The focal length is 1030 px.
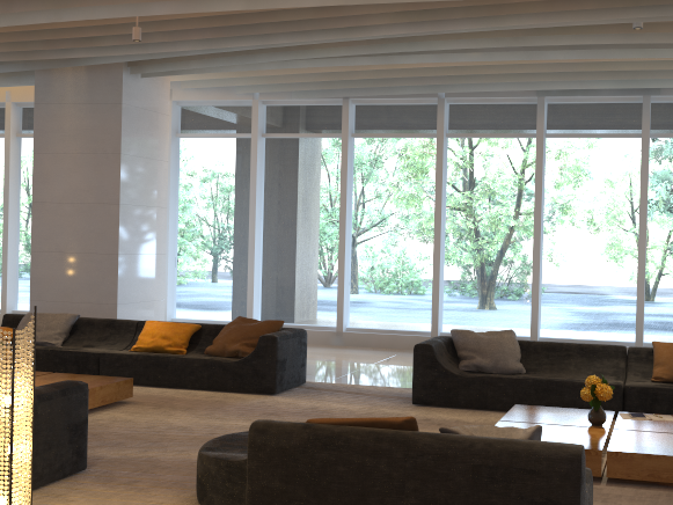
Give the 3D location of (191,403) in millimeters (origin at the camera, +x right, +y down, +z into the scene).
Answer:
(-1288, 1349, 9244)

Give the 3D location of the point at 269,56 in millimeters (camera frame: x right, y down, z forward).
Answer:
(-754, -2218, 11665)

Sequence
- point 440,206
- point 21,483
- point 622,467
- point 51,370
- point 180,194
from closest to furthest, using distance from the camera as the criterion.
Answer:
point 21,483, point 622,467, point 51,370, point 440,206, point 180,194

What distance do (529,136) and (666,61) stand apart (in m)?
2.27

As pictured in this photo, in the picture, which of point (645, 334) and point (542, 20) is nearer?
point (542, 20)

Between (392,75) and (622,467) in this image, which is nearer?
(622,467)

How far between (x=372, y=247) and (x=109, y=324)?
15.3ft

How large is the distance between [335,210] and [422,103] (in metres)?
1.97

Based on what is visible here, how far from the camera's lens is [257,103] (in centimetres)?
1496

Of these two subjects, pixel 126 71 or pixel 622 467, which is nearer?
pixel 622 467

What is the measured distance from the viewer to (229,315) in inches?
605

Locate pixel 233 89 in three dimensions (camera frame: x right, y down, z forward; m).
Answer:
(-1.50, -2.37, 15.08)

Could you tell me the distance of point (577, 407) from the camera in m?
8.87

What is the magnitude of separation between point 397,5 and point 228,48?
2305mm

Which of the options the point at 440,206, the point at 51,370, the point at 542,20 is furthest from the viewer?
the point at 440,206

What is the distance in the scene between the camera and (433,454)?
4.89 m

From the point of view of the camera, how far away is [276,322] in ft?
34.3

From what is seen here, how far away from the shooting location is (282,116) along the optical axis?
15083 millimetres

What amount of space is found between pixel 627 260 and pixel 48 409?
9335mm

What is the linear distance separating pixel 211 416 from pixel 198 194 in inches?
288

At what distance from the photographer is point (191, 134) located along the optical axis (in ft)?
50.7

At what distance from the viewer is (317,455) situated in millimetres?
5065

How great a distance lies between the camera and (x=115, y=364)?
33.7ft
